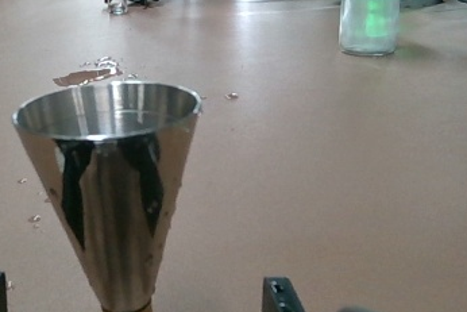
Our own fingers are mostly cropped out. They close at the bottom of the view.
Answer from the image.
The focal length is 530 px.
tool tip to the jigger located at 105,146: 76 millimeters
